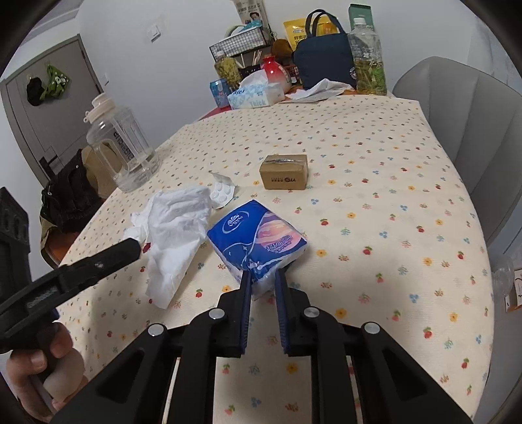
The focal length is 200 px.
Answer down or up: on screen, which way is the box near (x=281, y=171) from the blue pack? up
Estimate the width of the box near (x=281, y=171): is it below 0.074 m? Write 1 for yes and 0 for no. 1
